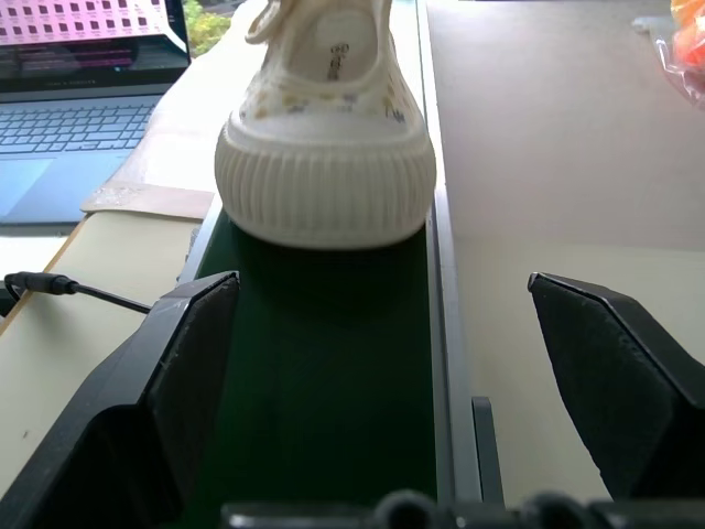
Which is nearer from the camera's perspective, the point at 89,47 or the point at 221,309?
the point at 221,309

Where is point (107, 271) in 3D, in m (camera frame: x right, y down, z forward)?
(-0.134, 0.004, 0.237)

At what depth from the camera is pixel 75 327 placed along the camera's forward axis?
0.711ft

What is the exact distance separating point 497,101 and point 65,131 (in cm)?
44.3

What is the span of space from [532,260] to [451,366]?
118 mm

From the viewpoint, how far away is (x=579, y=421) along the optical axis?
0.267 ft

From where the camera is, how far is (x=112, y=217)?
26.8cm

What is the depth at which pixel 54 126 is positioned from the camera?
0.475 metres

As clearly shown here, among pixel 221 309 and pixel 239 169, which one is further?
pixel 239 169

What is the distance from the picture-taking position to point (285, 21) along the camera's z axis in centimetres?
12.8

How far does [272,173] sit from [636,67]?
13.63 inches

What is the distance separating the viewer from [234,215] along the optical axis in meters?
0.143

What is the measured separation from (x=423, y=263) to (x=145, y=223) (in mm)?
191

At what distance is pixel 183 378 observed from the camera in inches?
2.64

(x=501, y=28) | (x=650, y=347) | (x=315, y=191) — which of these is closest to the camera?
(x=650, y=347)

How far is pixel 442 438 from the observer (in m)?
0.107

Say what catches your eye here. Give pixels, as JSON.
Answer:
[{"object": "green belt", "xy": [332, 387]}]

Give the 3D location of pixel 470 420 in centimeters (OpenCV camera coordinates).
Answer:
(3.0, 3.9, 10.9)
